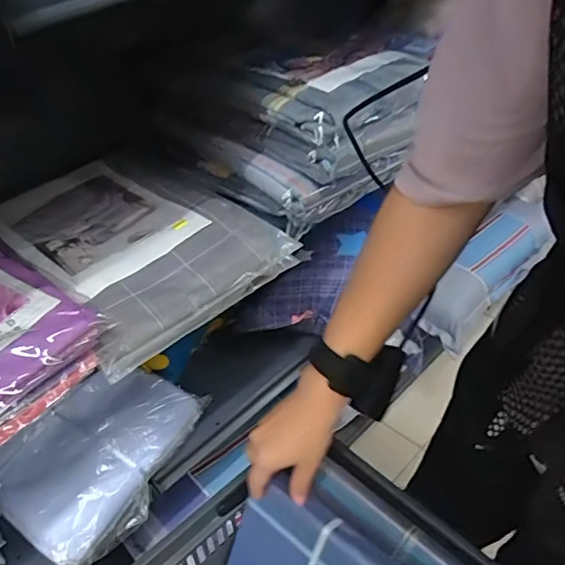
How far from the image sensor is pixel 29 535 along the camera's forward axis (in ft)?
2.036

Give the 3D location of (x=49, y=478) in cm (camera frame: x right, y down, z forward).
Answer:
(-35.6, 30.0, 68.0)

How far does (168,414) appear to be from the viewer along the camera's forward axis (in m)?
0.753

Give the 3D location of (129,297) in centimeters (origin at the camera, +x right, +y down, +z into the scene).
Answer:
(-17.7, 1.8, 54.7)

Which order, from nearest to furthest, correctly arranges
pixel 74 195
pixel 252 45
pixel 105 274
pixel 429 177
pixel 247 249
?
pixel 429 177
pixel 105 274
pixel 247 249
pixel 74 195
pixel 252 45

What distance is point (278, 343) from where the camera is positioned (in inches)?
38.16

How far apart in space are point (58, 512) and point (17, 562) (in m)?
0.096

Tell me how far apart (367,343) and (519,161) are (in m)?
0.168

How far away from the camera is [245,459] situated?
1.024 m

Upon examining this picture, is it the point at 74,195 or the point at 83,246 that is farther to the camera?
the point at 74,195

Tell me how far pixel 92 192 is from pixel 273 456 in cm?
47.6

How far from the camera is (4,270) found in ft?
1.707

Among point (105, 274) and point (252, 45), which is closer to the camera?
point (105, 274)

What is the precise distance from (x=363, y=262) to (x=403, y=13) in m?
0.861

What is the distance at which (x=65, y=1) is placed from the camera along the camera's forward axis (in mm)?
365

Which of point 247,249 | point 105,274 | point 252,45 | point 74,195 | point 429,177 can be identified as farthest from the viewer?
point 252,45

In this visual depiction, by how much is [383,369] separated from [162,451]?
0.434 metres

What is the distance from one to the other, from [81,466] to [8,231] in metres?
0.364

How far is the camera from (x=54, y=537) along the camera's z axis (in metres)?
0.619

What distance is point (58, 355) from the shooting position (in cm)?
43.7

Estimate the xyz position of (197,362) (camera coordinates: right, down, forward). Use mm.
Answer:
(-165, 154, 907)

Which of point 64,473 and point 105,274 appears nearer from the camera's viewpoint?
point 105,274

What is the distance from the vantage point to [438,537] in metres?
0.504
